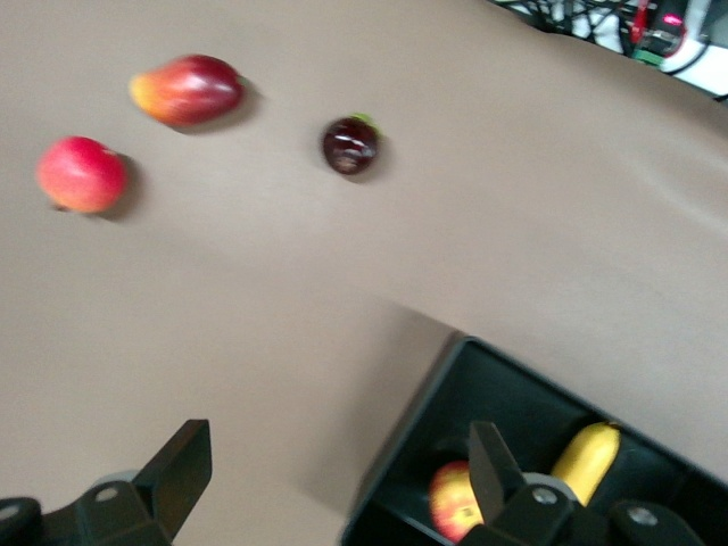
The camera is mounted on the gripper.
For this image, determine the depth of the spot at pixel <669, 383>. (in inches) 18.9 inches
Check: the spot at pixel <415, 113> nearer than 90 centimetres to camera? yes
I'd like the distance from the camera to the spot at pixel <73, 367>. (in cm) 53.4 centimetres
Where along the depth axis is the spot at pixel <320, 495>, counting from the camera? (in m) 0.517 metres
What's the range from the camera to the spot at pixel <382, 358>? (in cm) 50.3 centimetres
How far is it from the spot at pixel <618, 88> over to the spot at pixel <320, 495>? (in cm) 56.6 centimetres
